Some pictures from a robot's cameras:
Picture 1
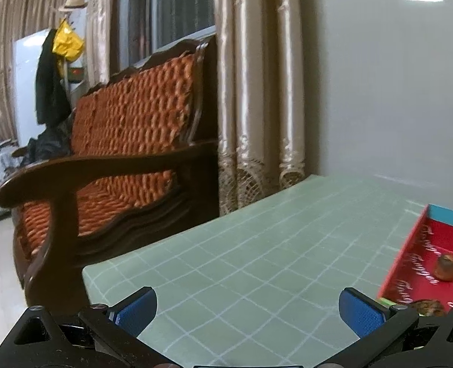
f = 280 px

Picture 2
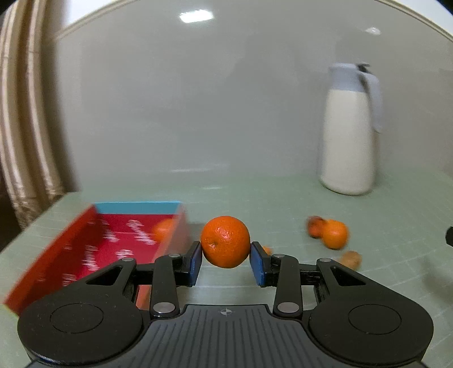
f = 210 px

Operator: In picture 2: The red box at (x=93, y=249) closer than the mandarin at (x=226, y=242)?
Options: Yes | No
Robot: No
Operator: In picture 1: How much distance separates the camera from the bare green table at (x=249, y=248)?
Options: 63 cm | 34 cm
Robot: 34 cm
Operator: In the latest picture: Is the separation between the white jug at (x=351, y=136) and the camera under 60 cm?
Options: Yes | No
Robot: Yes
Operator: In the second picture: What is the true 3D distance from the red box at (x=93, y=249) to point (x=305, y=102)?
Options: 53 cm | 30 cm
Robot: 53 cm
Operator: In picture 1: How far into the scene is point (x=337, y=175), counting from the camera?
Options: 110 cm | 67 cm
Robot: 67 cm
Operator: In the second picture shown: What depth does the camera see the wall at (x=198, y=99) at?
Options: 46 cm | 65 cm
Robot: 46 cm
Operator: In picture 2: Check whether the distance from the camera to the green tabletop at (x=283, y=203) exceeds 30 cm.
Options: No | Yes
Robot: Yes
